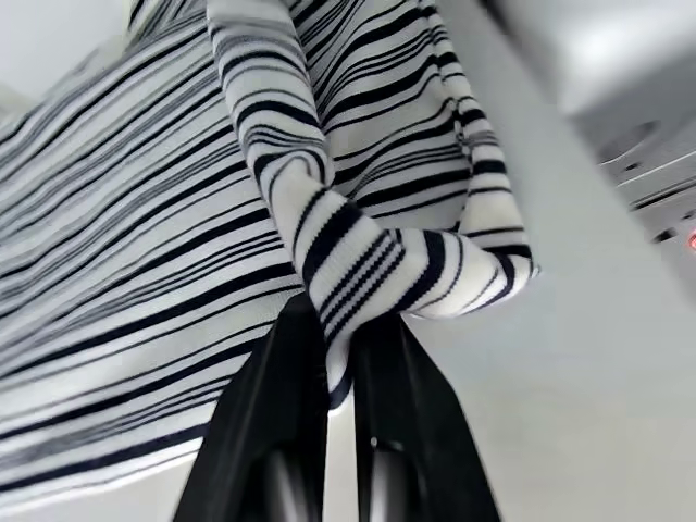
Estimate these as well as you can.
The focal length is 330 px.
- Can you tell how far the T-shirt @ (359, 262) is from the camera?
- 68 mm.
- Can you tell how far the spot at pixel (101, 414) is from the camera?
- 148 mm.
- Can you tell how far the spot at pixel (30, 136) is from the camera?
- 194 mm.
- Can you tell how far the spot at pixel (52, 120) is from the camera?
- 189 mm.
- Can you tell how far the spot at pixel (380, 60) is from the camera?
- 127 mm.
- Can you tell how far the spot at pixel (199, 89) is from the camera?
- 163 mm.
